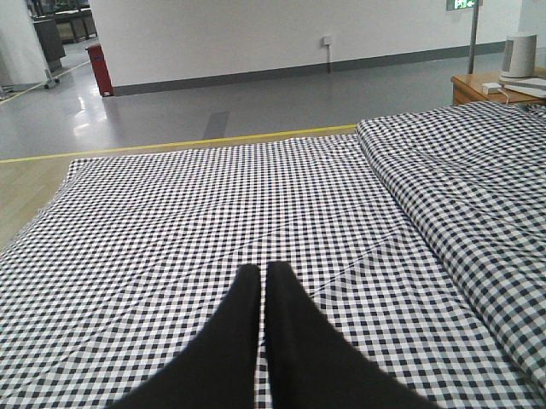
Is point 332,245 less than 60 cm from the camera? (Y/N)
N
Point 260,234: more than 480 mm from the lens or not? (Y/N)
Y
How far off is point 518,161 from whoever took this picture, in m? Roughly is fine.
1.01 m
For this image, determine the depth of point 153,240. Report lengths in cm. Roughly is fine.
99 cm
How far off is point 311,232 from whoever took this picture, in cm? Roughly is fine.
94 cm
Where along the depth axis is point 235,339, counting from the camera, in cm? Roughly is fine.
9 cm
